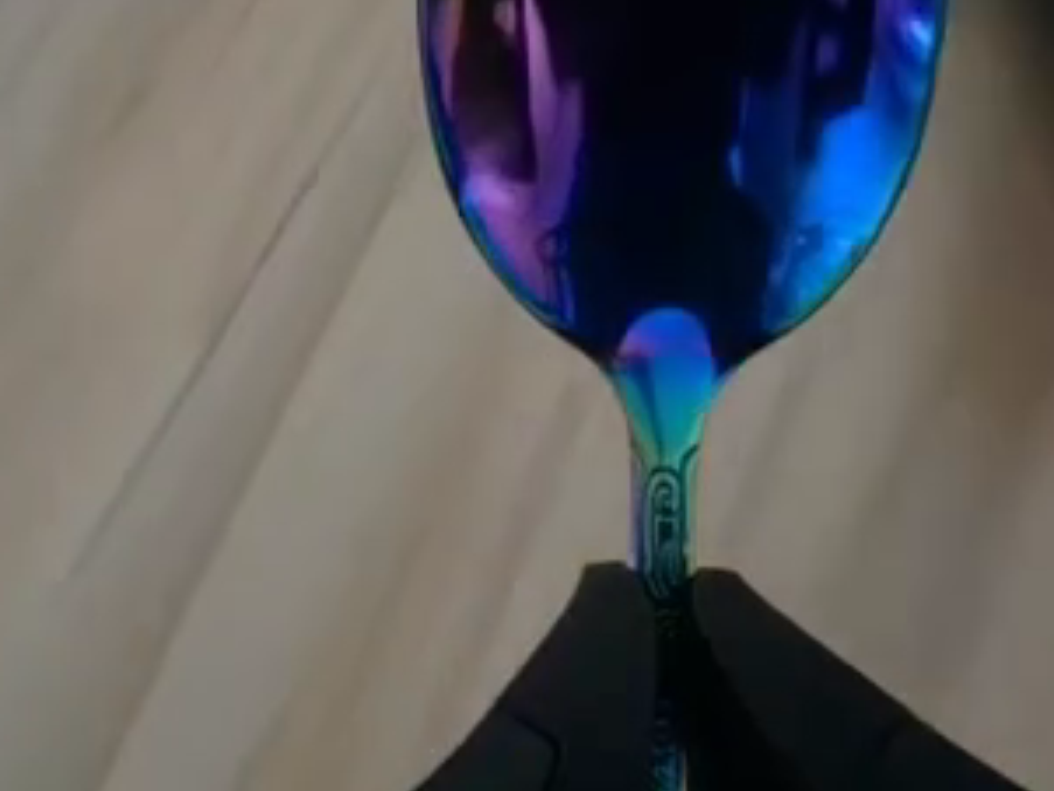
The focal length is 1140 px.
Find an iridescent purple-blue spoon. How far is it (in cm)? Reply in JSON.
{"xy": [681, 57], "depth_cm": 9.2}
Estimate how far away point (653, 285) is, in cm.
9.6
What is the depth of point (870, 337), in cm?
21.5
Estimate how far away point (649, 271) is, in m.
0.096
